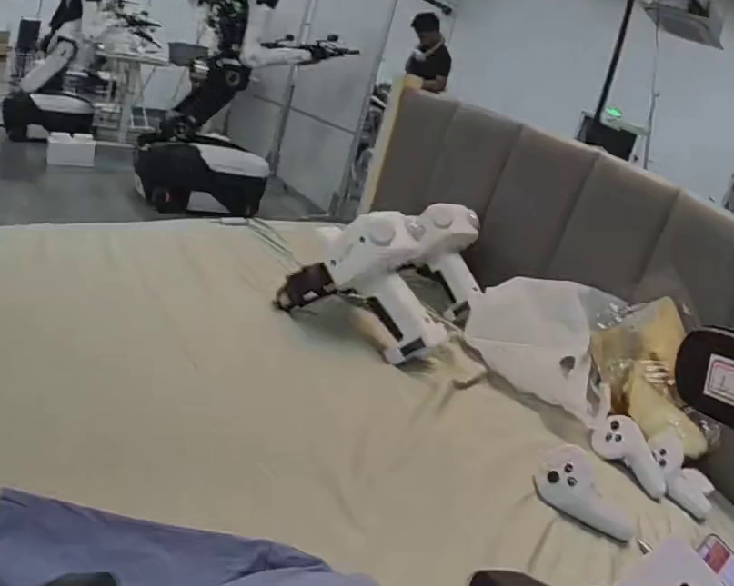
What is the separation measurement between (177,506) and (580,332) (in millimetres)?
625

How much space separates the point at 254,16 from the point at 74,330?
2.20 meters

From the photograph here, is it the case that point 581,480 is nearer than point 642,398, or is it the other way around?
point 581,480

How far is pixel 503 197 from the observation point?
3.088 ft

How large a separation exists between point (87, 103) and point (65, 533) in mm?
3910

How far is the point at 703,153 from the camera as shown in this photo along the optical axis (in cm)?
563.7

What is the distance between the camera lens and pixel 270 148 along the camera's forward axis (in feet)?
11.79

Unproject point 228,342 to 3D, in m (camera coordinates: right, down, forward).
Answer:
(-0.167, 0.059, 0.607)

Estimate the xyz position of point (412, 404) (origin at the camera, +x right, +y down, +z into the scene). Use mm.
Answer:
(56, 132, 606)

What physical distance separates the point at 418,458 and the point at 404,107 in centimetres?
84.7

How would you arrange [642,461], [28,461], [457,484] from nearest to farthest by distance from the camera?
1. [28,461]
2. [457,484]
3. [642,461]

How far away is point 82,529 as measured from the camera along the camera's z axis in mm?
297

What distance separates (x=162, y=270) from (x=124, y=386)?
30.7 centimetres

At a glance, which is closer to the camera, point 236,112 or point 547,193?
point 547,193

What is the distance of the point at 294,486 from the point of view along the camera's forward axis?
423 mm

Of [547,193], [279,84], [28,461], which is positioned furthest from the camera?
[279,84]

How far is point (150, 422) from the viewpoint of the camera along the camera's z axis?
1.417 feet

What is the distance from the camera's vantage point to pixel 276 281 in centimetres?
82.0

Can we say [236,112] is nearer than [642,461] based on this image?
No

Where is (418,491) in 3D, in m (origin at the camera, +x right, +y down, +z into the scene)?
(0.053, 0.188, 0.468)

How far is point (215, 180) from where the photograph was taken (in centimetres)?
246.5

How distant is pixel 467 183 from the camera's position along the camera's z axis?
999mm

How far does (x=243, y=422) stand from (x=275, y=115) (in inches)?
135.29
